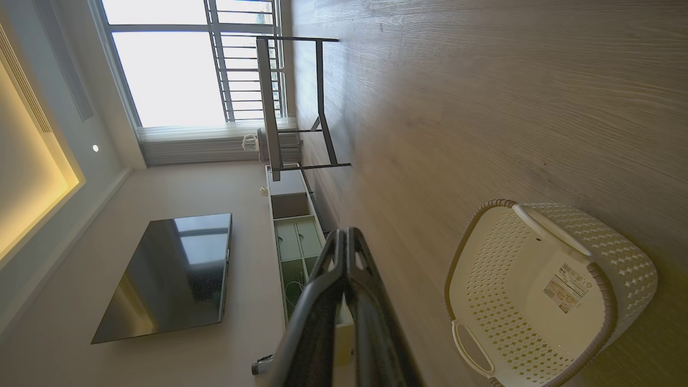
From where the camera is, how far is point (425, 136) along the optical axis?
820mm

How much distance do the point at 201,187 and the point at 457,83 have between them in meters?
3.13

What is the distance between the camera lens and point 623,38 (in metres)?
0.33

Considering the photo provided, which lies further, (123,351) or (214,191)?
(214,191)

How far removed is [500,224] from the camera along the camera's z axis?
1.404 ft

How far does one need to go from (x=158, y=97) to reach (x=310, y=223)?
2.91m

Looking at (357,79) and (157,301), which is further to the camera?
(157,301)

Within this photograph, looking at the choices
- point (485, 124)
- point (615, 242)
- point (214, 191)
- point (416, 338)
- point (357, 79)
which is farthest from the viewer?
point (214, 191)

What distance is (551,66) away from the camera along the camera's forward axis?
0.43 m

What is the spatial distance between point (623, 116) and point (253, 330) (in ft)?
6.26

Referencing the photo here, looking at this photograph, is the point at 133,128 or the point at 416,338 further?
the point at 133,128

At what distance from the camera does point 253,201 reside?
2891mm

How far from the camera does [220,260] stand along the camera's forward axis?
2.02 m

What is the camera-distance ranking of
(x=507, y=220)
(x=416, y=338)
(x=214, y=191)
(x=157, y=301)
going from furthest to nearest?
(x=214, y=191) → (x=157, y=301) → (x=416, y=338) → (x=507, y=220)

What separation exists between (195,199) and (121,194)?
0.89 m

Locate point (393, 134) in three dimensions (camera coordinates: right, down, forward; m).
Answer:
(0.195, -0.222, 1.026)

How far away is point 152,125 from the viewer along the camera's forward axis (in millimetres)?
3530

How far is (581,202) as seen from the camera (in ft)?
1.35

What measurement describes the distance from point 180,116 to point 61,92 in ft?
4.02

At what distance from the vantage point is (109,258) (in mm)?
2124

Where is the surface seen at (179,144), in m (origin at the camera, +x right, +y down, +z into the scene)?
(-2.156, -0.628, 3.489)

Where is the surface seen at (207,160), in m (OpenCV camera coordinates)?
(-1.867, -0.443, 3.676)

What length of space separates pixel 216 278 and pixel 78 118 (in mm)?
2496
